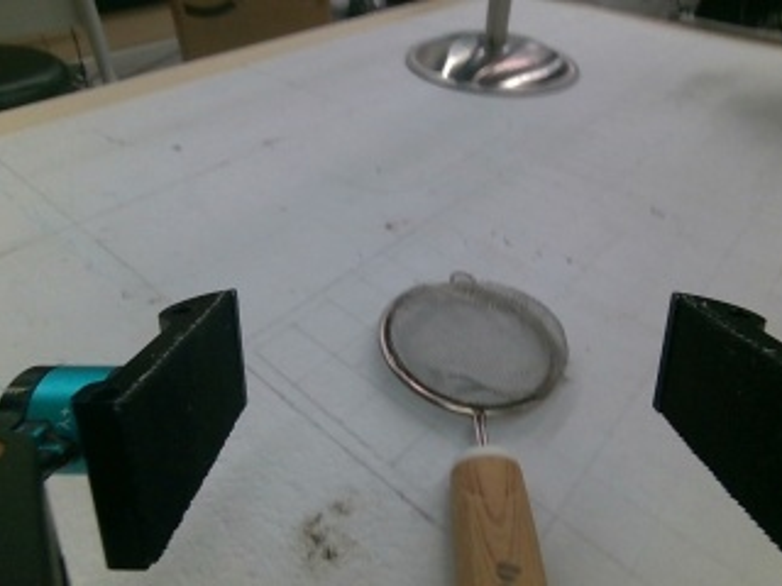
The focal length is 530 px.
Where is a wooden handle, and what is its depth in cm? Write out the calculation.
Pixel: (494, 523)
Edge pixels: (453, 522), (531, 515)
Size in pixels = √((531 − 453)² + (522 − 515)²) = 78 px
Physical size ≈ 2.1 cm
Distance = focal length × physical size ÷ size in pixels = 530 × 2.1 ÷ 78 = 14.3 cm
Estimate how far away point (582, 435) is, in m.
0.182
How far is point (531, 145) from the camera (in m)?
0.346
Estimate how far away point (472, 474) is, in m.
0.153
